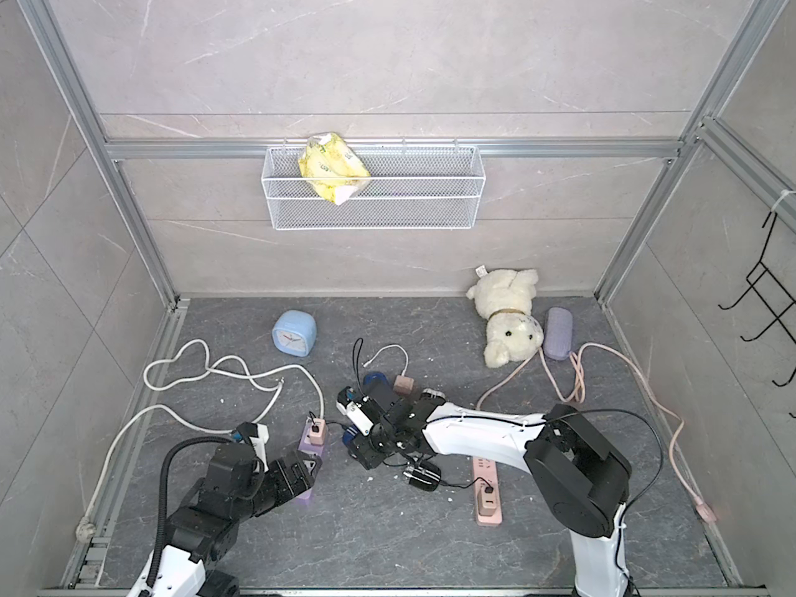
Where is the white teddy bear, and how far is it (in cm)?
(514, 332), 104.8 cm
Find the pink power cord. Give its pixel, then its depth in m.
(706, 510), 0.892 m
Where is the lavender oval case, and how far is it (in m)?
(557, 340), 1.096 m
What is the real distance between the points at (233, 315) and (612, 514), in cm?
96.3
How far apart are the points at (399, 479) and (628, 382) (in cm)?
60.3
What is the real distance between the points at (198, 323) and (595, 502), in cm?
99.0
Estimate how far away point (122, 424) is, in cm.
104.4
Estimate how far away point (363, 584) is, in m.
0.791
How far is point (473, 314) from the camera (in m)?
1.184
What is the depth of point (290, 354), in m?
1.101
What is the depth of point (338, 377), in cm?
107.2
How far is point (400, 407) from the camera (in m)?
0.744
